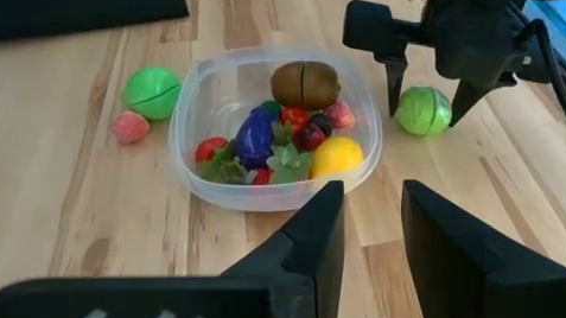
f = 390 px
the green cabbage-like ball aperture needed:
5cm.
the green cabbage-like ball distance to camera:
36cm.
